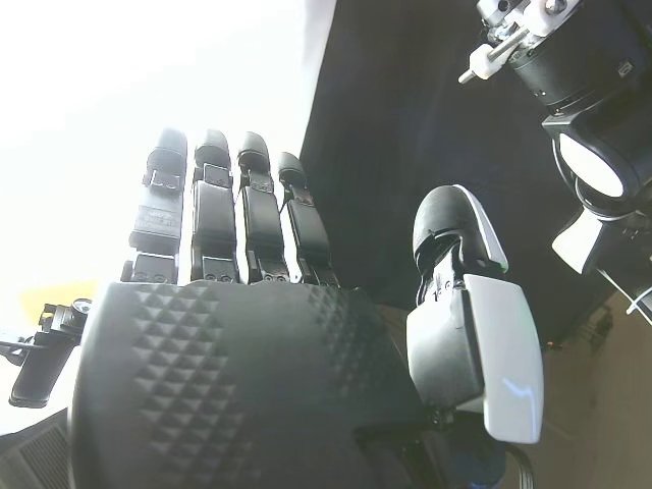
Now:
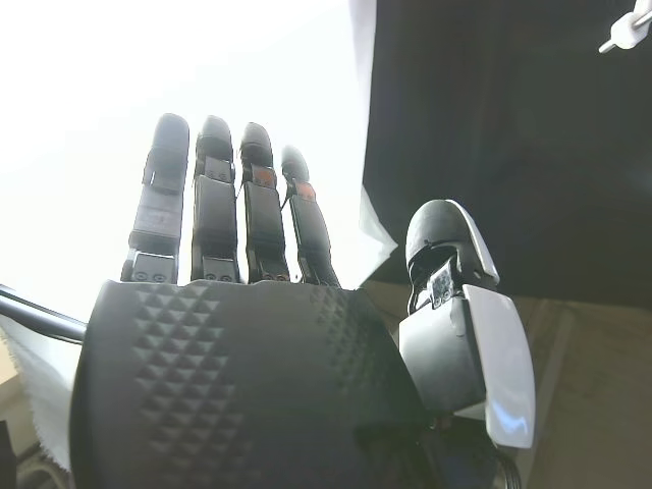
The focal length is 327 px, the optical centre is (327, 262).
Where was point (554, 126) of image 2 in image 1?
[486, 168]
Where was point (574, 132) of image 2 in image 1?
[502, 178]
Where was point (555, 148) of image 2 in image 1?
[483, 188]
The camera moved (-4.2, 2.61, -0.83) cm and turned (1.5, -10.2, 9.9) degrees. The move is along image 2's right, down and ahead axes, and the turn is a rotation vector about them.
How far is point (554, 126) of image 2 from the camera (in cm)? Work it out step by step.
In image 1: (486, 168)
Lens distortion: too large to triangulate
Depth by eye: about 63.6 cm
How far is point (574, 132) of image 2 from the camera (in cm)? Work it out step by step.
In image 1: (502, 178)
Lens distortion: too large to triangulate
Depth by eye: about 64.0 cm
